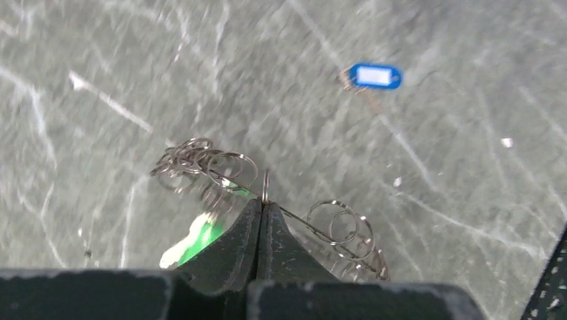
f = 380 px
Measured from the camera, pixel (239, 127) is 13 in away.
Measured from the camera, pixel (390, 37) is 14 in away.
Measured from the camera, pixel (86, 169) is 12 in away.
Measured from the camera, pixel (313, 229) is 12 in away.
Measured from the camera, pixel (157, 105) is 13 in away.
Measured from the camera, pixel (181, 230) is 12 in away.
